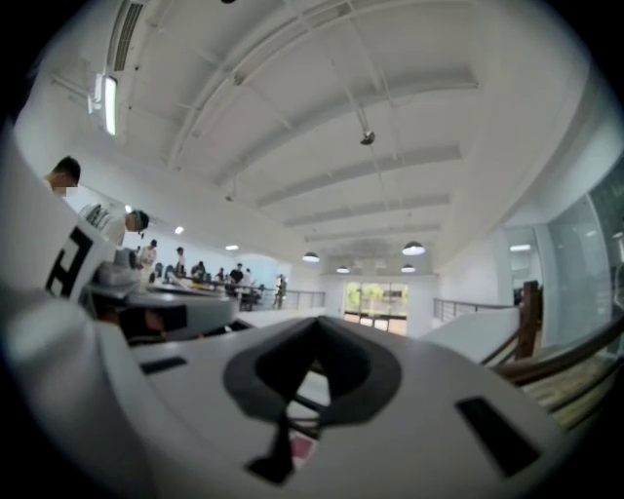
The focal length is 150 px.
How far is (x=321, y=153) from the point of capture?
2577 millimetres

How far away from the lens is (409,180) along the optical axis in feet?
9.038

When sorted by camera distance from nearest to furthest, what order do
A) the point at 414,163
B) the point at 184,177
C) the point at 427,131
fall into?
the point at 427,131, the point at 414,163, the point at 184,177

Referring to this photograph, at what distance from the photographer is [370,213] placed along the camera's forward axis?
3966 mm

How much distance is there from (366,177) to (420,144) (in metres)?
1.305

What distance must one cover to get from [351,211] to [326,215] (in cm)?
84.8

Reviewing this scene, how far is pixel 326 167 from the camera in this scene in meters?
2.939

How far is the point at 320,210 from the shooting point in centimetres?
453.2

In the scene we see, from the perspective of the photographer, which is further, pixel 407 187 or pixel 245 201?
pixel 245 201

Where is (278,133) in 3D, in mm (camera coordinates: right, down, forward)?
(-622, -1953, 2107)

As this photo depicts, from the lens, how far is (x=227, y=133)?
1955 mm

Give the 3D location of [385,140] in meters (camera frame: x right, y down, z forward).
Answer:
(1.233, -1.840, 2.071)

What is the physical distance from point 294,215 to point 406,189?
3.515 meters

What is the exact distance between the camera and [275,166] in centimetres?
292.5

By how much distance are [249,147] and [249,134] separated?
32.2cm

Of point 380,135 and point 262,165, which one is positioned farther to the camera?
point 262,165

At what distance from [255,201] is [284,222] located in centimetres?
135.5

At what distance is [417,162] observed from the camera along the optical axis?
2.188 metres

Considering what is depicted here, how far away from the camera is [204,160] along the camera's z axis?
8.038 feet

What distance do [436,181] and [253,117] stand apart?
3.792 m

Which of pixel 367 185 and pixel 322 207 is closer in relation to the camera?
pixel 367 185

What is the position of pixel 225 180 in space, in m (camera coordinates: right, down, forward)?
(-2.170, -1.611, 3.082)

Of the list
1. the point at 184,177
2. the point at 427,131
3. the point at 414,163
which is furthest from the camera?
the point at 184,177
